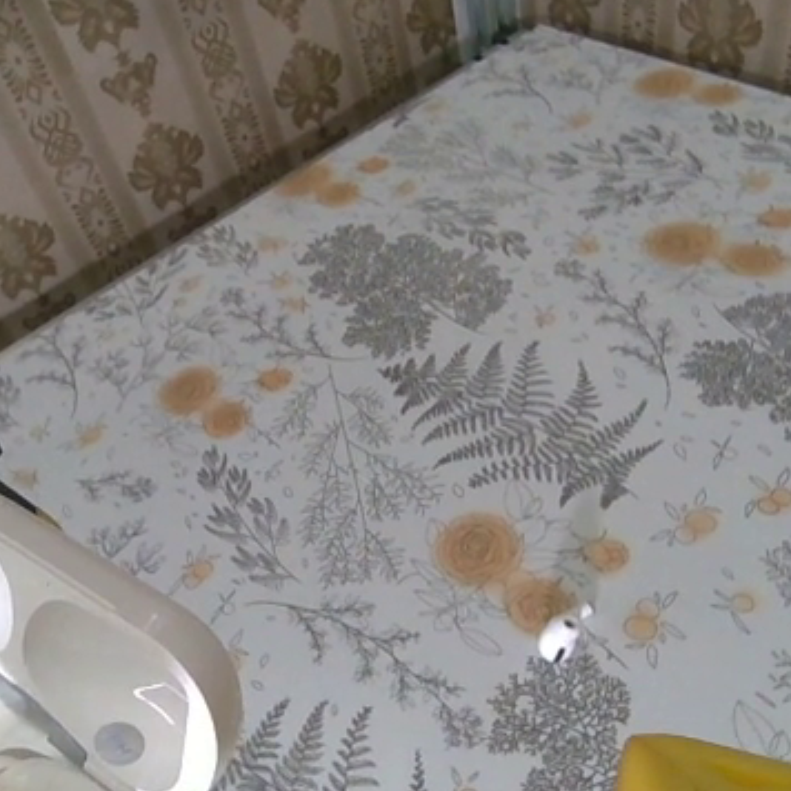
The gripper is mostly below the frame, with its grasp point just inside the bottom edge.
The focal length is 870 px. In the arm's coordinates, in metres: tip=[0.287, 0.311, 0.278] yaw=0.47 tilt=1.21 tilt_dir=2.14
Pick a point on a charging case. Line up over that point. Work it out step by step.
Charging case: at (109, 681)
Spot straight below the gripper: below the picture
Offset right in the picture ≈ -0.018 m
Offset up in the picture ≈ 0.010 m
Picture right, in the arm's axes = (cos(yaw), sin(yaw)) = (cos(0.47), sin(0.47)) = (0.892, 0.453)
Picture up, in the arm's axes = (-sin(yaw), cos(yaw)) = (-0.453, 0.892)
Move = offset right · picture right + offset up · picture up = -0.018 · (0.892, 0.453) + 0.010 · (-0.453, 0.892) = (-0.021, 0.001) m
Goal = tip + move = (0.287, 0.311) + (-0.021, 0.001) = (0.266, 0.312) m
Length of the move = √((-0.021)² + 0.001²) = 0.021 m
Lined up already (within 0.02 m)? 0.021 ≥ 0.02, so no
